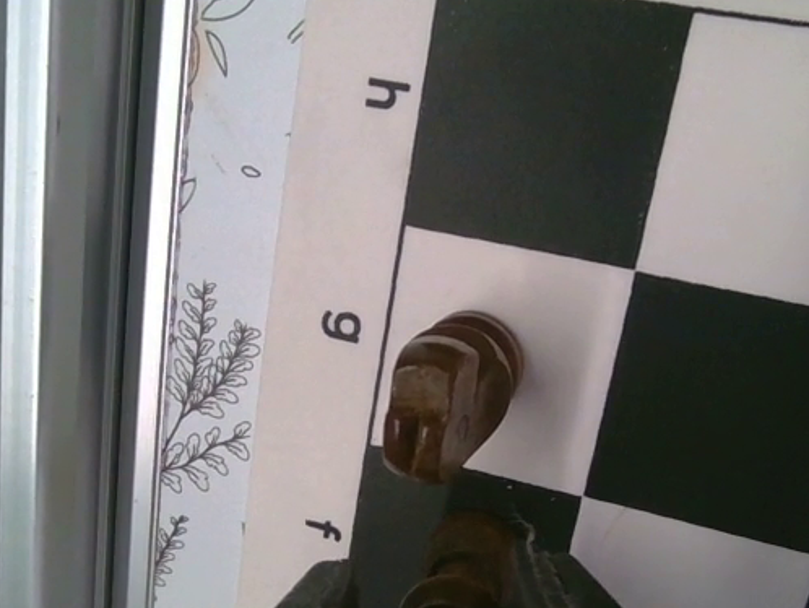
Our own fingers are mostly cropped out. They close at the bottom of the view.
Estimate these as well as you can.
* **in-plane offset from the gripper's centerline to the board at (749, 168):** Right: 4.2 cm and up: 5.2 cm.
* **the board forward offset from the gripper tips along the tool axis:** 3.0 cm.
